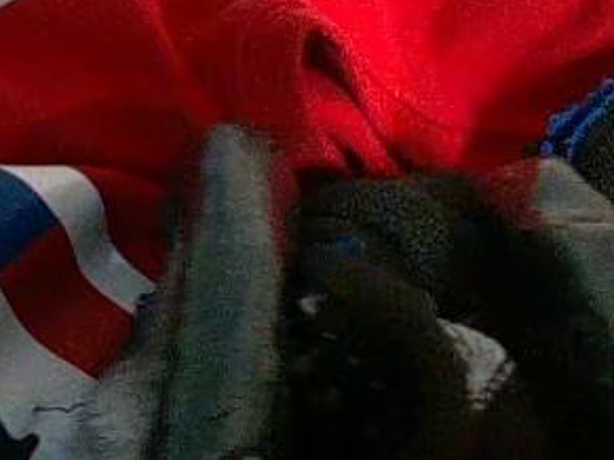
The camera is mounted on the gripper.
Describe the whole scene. This is a dim, blurry close-up of crumpled fabrics. Bright red cloth fills the top, with a red, white and blue patterned piece at the left. A greyish upright shape and a very dark mass are in front of them.
For this image, determine the depth of the point at 382,351. Give it in cm. 7.2 cm
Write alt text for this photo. A dim close-up of red and multicoloured fabric behind a greyish upright shape and a dark mass.
Which is farther out, the spot at pixel 319,182 or the spot at pixel 414,435? the spot at pixel 319,182
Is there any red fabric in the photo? Yes, there is bright red fabric in view.
What's the spatial distance between the point at 382,351 and the spot at pixel 34,340? Give it in cm. 4.9 cm
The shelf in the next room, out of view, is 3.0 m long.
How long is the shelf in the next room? The shelf in the next room is 3.0 m long.
What's the distance from my viewpoint to the spot at pixel 131,15? Give it in cm. 11.6 cm
